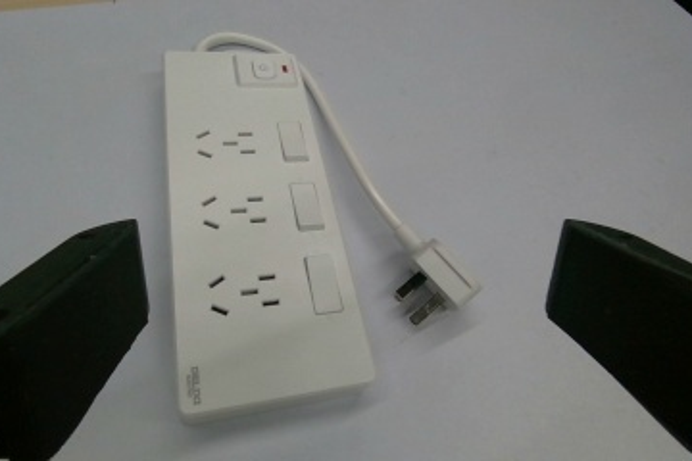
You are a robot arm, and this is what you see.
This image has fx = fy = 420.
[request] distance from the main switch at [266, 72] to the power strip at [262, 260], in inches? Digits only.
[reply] 5.0
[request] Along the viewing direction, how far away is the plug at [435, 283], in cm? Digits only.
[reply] 20.8
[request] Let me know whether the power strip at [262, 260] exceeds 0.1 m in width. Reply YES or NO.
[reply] NO
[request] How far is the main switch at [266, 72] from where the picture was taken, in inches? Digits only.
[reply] 10.2
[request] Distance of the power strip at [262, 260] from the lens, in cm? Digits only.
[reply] 20.0
